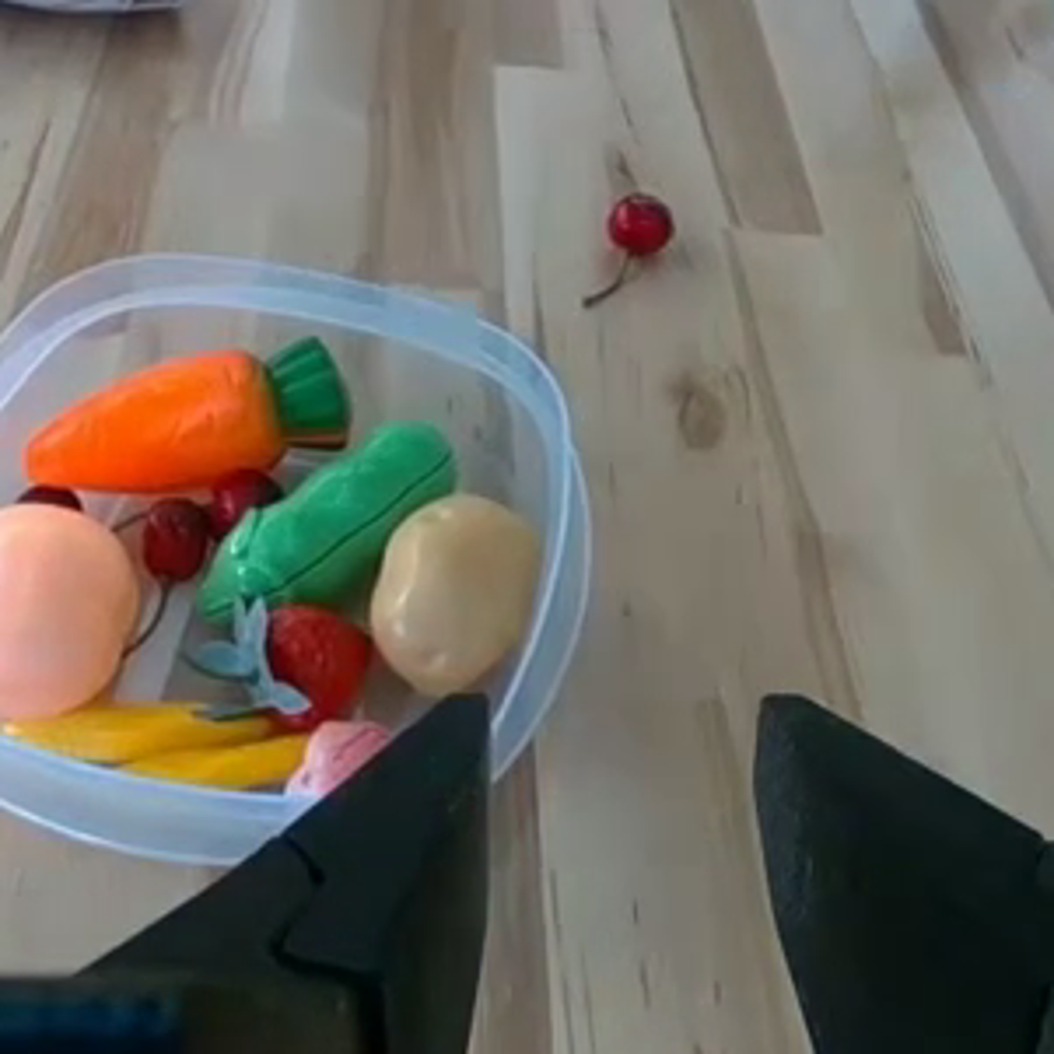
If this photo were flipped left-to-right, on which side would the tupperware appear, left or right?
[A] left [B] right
B
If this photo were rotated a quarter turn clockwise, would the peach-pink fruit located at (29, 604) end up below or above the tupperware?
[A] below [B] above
B
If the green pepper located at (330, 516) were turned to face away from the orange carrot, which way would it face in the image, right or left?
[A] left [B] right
B
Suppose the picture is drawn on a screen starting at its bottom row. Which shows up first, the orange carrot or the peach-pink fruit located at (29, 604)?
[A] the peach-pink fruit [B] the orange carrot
A
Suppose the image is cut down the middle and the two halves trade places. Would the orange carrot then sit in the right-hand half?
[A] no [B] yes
B
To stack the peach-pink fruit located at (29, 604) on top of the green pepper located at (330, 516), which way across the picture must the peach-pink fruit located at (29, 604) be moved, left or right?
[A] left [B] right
B
